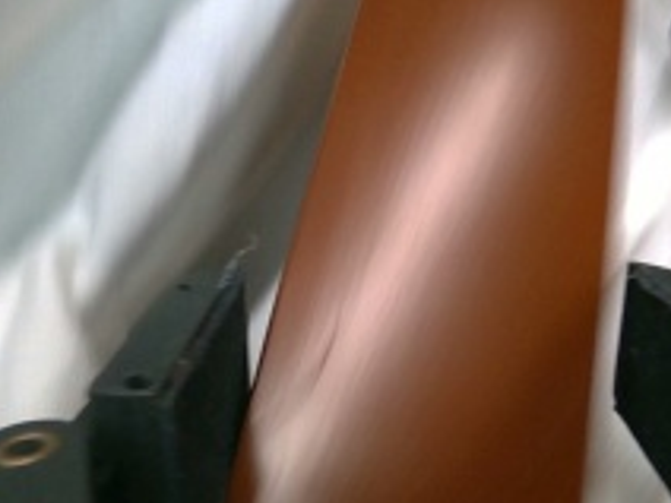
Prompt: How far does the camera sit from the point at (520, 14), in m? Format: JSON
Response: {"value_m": 0.095}

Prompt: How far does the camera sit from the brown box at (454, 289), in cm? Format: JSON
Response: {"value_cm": 8.3}

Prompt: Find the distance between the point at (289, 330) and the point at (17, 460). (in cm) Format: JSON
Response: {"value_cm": 3.2}

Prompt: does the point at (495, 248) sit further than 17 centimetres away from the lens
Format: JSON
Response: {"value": false}

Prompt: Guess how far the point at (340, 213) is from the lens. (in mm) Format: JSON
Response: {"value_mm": 87}

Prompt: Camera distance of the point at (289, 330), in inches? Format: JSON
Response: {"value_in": 3.2}

